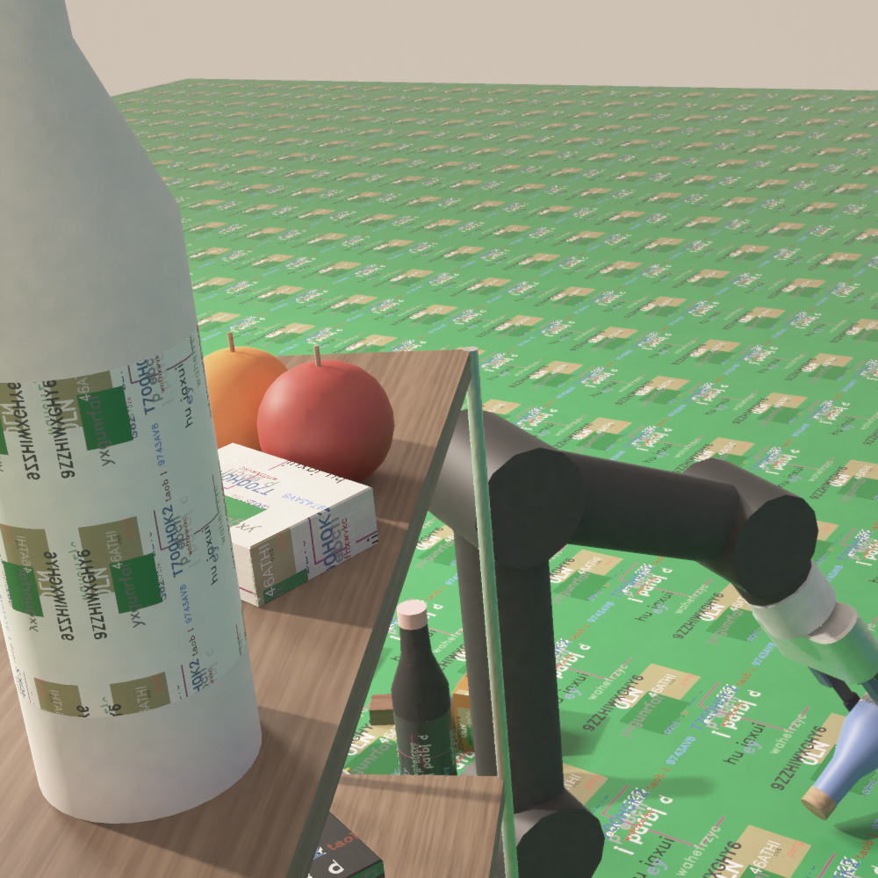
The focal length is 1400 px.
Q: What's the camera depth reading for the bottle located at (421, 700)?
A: Estimated at 1.41 m.
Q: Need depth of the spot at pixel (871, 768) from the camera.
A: 1.38 m.
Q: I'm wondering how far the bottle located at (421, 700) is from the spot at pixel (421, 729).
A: Estimated: 0.03 m.
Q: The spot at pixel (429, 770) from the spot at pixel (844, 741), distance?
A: Approximately 0.42 m.
